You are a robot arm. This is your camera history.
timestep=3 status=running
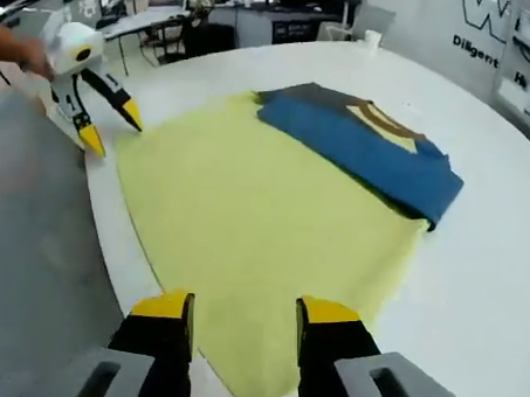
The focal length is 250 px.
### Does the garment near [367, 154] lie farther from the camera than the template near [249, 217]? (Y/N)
Y.

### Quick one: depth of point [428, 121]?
Point [428, 121] has a depth from the camera of 41.6 centimetres.

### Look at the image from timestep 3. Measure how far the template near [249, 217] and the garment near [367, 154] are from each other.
distance from the template near [249, 217] to the garment near [367, 154] is roughly 18.3 centimetres

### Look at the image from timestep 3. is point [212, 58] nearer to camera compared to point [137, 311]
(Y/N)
N.

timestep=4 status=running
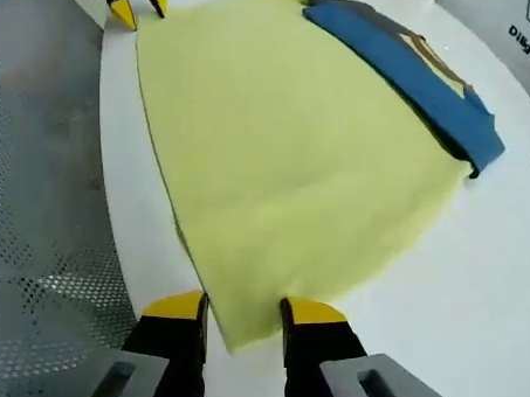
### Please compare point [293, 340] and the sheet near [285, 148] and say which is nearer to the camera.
For point [293, 340] versus the sheet near [285, 148], closer to the camera is point [293, 340].

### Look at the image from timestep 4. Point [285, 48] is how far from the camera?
Point [285, 48] is at a depth of 21.7 centimetres.

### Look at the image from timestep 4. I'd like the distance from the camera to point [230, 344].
Seen from the camera, point [230, 344] lies at a depth of 11.2 centimetres.

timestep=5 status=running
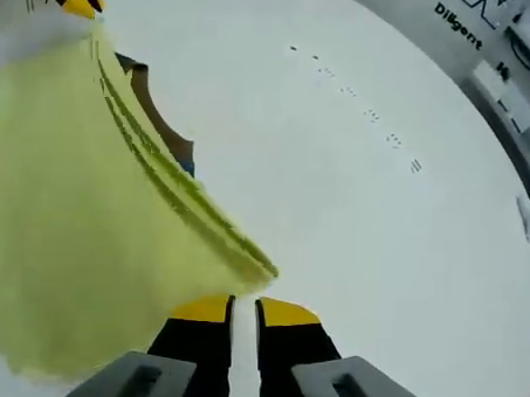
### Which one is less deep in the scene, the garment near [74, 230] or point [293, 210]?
Measured from the camera, the closer of the garment near [74, 230] and point [293, 210] is the garment near [74, 230].

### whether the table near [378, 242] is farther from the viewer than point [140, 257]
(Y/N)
Y.

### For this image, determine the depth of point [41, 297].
Point [41, 297] has a depth from the camera of 10.3 centimetres.

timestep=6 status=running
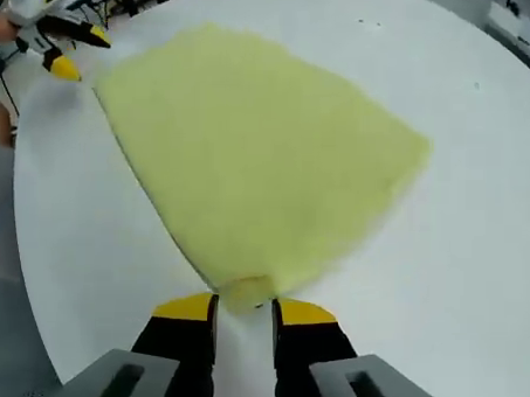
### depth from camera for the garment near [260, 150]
Seen from the camera, the garment near [260, 150] lies at a depth of 19.4 centimetres.

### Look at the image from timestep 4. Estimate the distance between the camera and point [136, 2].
The distance from the camera to point [136, 2] comes out to 25.5 centimetres.

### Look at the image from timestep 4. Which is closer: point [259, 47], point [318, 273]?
Of point [259, 47] and point [318, 273], the lower depth value goes to point [318, 273].

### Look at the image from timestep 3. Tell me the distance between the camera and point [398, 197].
From where the picture was taken, point [398, 197] is about 25.3 centimetres away.

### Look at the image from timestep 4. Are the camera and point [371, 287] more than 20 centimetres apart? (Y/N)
N.

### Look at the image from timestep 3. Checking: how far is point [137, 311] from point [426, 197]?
The real-world distance between point [137, 311] and point [426, 197] is approximately 30.4 centimetres.

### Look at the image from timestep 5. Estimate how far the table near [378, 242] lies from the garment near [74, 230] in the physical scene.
The direct distance between the garment near [74, 230] and the table near [378, 242] works out to 23.7 centimetres.

